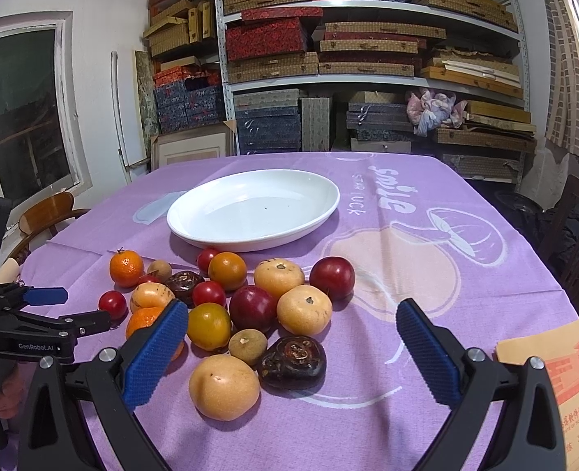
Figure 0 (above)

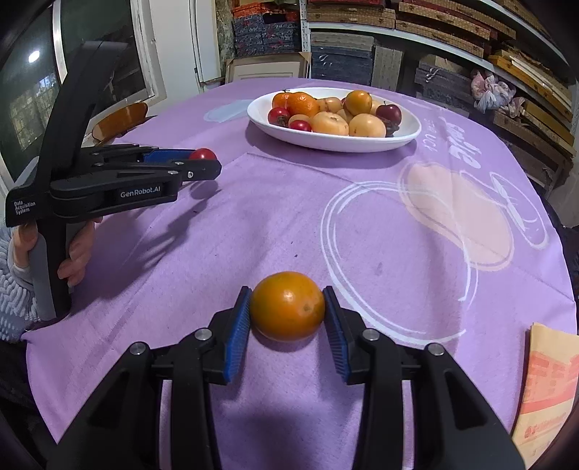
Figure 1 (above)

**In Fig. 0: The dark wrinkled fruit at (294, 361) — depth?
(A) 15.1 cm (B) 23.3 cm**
A

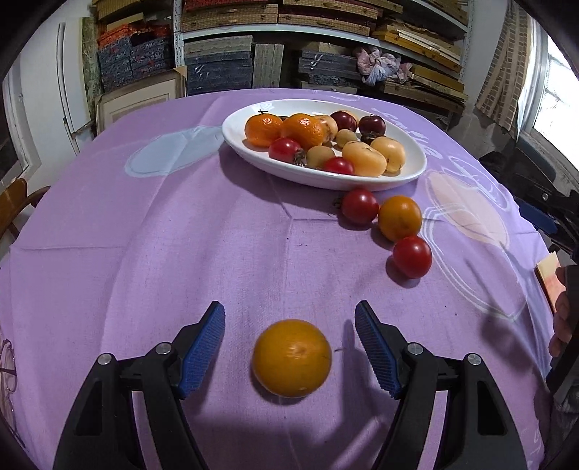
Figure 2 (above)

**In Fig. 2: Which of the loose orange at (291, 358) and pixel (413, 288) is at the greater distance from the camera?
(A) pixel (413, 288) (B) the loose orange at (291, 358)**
A

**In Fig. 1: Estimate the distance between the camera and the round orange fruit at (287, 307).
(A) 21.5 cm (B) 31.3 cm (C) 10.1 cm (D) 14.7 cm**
C

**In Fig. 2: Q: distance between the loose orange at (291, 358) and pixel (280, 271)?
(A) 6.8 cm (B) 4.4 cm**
A

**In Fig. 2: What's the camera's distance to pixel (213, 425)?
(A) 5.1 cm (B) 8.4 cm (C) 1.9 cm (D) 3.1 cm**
B

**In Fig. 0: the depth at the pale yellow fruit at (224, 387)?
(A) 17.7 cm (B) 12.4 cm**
B

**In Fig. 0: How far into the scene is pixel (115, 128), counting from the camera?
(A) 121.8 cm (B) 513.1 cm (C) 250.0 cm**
A

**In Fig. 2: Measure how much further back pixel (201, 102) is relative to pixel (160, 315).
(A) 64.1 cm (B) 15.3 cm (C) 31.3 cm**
C

